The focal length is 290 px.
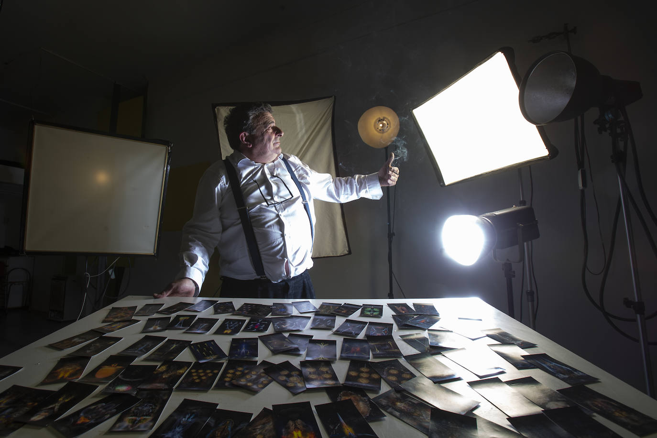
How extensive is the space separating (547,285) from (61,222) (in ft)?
9.12

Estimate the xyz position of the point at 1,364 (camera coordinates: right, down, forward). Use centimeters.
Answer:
(-64, 28, 56)

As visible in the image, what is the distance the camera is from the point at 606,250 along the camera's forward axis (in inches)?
58.2

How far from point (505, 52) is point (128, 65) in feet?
12.5

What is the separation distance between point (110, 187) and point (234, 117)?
1046mm

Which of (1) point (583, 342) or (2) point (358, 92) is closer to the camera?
(1) point (583, 342)

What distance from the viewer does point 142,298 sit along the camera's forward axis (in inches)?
39.3

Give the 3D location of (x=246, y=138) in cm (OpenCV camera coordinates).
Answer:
(-42, -41, 149)

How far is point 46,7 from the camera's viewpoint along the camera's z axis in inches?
95.0

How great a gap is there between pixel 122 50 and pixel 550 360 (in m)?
4.07

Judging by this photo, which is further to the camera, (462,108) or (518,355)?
(462,108)

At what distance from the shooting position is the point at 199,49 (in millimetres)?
2945

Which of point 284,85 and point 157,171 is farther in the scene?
point 284,85

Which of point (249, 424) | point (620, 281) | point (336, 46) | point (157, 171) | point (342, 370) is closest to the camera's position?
point (249, 424)

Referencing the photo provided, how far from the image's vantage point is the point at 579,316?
1.54 metres

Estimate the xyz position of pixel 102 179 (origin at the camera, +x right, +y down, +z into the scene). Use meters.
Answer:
(-1.44, -0.25, 1.84)

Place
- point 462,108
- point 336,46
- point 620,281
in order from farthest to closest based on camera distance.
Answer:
1. point 336,46
2. point 620,281
3. point 462,108

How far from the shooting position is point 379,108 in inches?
67.4

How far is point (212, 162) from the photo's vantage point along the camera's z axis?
291 cm

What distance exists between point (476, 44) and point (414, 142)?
0.69m

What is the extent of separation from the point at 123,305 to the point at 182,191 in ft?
7.71

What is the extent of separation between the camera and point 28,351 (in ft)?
2.05

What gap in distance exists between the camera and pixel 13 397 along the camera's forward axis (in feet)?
1.50
